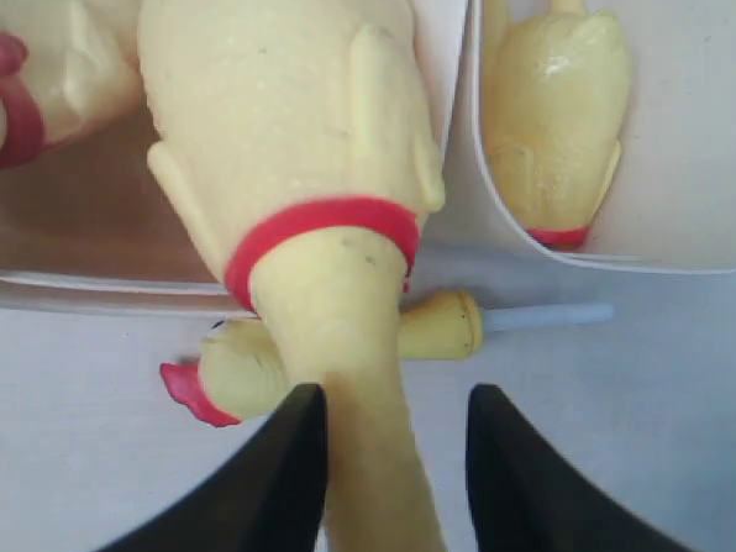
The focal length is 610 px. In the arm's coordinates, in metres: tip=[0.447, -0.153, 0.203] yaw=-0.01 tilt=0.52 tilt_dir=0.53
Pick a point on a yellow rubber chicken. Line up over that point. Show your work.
Yellow rubber chicken: pixel (558, 71)
Going straight down, the gripper lands at: (385, 415)
Offset right in the picture ~ 0.164 m
Offset up in the picture ~ 0.112 m
Picture right, in the arm's axes = (cos(yaw), sin(yaw)) = (cos(-0.01), sin(-0.01)) = (1.000, -0.010)
Picture up, in the arm's axes = (-sin(yaw), cos(yaw)) = (0.010, 1.000)
Move = offset right * picture right + offset up * picture up = 0.164 * (1.000, -0.010) + 0.112 * (0.010, 1.000) = (0.165, 0.110) m
Target = tip + move = (0.447, -0.153) + (0.165, 0.110) = (0.612, -0.043) m
Length of the move = sqrt(0.165**2 + 0.110**2) = 0.198 m
Already lined up (within 0.02 m)? 0.198 >= 0.02, so no
